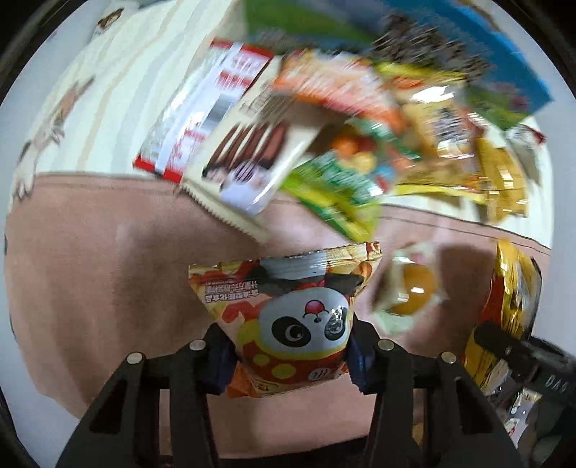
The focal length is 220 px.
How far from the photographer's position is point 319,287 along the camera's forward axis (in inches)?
2.97

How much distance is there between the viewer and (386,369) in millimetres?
61

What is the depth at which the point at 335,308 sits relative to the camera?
2.98 inches

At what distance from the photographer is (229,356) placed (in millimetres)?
75

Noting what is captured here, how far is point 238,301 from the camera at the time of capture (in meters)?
0.074

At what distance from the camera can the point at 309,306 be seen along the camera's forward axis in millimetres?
74

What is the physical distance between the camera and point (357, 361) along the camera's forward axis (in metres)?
0.071

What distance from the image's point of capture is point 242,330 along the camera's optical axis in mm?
75

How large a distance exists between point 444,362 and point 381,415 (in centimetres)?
3.6

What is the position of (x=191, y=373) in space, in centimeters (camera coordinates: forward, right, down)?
(5.6, -3.2, 4.1)

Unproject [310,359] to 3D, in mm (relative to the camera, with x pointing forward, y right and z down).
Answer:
(77, 8, 44)

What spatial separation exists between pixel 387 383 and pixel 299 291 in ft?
0.142

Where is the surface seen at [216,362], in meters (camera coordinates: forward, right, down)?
(0.067, -0.026, 0.041)

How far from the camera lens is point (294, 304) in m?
0.073

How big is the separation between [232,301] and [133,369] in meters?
0.046

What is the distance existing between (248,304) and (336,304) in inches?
1.24
